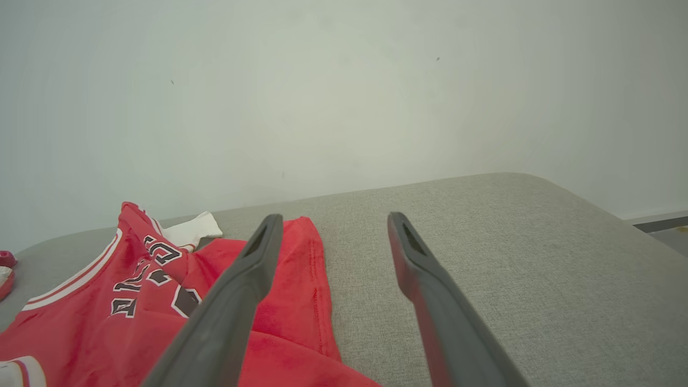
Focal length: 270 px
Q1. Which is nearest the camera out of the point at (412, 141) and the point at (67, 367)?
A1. the point at (67, 367)

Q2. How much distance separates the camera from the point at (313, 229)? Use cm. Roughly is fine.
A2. 32 centimeters

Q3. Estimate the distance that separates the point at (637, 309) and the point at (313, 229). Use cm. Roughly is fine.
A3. 30 centimeters

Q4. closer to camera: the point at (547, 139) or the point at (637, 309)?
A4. the point at (637, 309)

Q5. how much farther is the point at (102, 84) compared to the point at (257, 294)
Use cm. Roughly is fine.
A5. 48 centimeters

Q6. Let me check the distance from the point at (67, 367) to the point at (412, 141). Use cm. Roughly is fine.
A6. 64 centimeters

